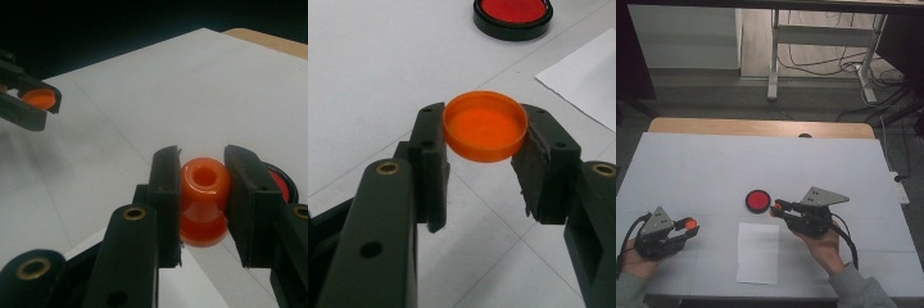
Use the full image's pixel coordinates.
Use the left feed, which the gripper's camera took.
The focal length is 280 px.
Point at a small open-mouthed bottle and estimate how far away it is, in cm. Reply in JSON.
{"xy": [204, 199], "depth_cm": 8.9}
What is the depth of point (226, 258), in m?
0.190
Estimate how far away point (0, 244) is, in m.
0.219
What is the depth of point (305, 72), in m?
0.382
